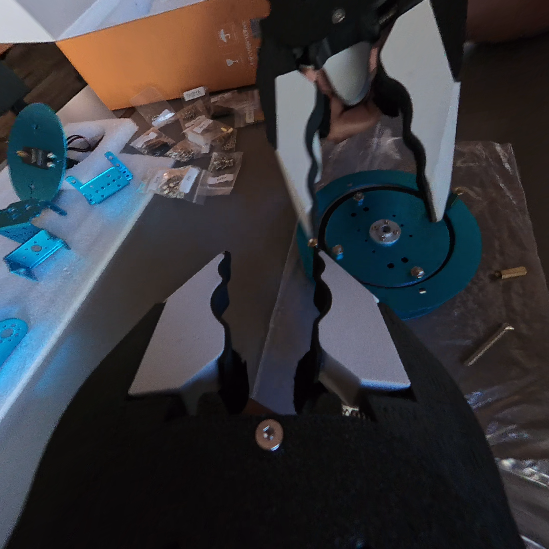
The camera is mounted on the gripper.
sensor-to-loose brass standoff located at (509, 272) distance ... 16 cm
z offset the round blue metal disc located at (395, 261) from point (202, 415) ... 10 cm
excess range of the white foam tray located at (74, 297) relative to point (304, 7) ... 9 cm
depth to the brass stud located at (311, 242) ... 16 cm
